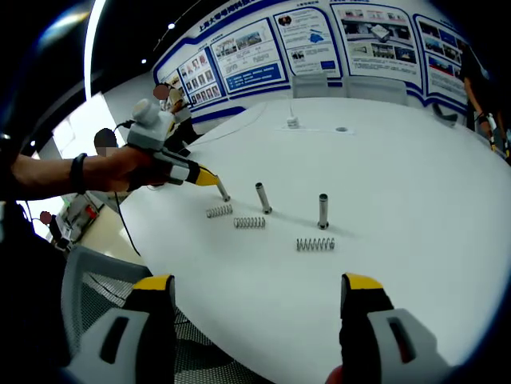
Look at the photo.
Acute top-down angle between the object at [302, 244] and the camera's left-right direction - 13°
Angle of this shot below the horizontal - 37°
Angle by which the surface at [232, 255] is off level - 0°
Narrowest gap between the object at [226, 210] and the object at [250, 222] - 2.9 centimeters
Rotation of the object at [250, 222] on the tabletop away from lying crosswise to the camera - 11°
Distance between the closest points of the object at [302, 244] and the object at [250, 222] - 6.2 centimeters
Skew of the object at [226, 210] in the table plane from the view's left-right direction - 2°
